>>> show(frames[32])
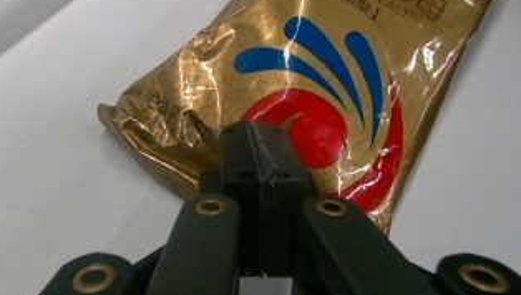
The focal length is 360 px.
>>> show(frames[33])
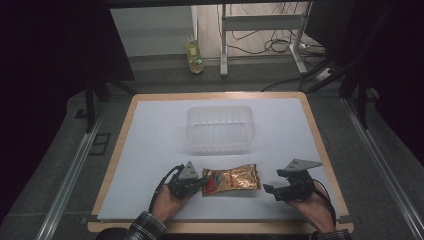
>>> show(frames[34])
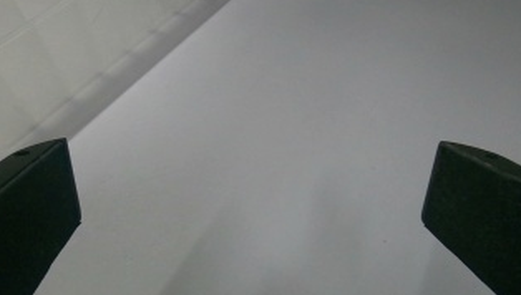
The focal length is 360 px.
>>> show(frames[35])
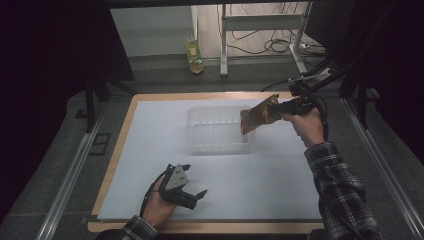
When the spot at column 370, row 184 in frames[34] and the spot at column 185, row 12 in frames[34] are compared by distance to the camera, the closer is the spot at column 370, row 184 in frames[34].
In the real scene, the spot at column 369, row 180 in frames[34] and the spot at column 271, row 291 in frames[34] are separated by 0.066 m, point to point.
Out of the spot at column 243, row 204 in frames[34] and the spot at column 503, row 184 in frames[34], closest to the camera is the spot at column 503, row 184 in frames[34].
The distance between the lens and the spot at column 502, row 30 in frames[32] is 0.181 m.
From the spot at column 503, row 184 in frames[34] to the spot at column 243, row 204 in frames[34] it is 0.098 m.
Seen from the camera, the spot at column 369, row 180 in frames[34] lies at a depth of 0.163 m.
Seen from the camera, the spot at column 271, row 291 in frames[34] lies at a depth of 0.129 m.
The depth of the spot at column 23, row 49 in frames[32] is 0.135 m.
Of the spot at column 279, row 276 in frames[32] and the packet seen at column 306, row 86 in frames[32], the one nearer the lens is the spot at column 279, row 276 in frames[32].
